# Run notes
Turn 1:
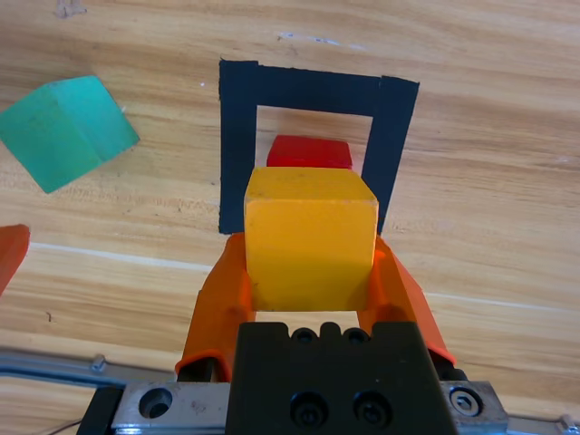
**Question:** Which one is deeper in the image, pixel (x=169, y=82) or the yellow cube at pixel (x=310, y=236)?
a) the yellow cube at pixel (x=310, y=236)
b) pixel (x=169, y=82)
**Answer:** b) pixel (x=169, y=82)

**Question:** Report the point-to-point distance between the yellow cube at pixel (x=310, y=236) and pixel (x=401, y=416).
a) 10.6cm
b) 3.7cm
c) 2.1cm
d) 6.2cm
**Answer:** d) 6.2cm

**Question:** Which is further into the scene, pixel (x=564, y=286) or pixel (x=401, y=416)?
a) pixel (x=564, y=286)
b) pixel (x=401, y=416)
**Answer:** a) pixel (x=564, y=286)

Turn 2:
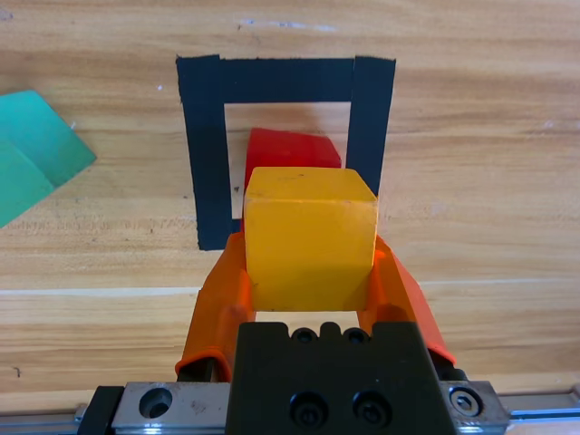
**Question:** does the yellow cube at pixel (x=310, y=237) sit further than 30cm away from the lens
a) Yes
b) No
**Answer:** b) No

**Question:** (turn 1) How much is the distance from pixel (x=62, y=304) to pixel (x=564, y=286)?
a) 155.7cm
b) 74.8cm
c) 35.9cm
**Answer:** c) 35.9cm

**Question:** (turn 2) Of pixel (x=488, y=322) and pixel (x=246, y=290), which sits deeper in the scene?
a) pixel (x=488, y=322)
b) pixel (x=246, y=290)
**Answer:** a) pixel (x=488, y=322)

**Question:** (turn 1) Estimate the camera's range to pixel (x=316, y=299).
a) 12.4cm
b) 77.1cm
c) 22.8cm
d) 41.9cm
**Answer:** a) 12.4cm

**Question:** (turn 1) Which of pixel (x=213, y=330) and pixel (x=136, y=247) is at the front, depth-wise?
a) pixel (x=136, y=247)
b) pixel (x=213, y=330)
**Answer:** b) pixel (x=213, y=330)

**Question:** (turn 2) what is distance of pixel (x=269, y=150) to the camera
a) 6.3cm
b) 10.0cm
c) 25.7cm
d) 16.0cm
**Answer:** d) 16.0cm

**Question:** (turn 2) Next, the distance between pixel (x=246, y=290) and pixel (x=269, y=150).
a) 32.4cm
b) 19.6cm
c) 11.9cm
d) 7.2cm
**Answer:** d) 7.2cm

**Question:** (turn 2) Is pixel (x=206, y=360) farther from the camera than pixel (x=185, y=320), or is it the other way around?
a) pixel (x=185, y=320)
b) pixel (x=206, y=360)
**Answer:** a) pixel (x=185, y=320)

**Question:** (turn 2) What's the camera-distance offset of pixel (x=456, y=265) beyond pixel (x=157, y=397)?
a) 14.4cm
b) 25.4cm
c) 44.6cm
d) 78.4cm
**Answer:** a) 14.4cm

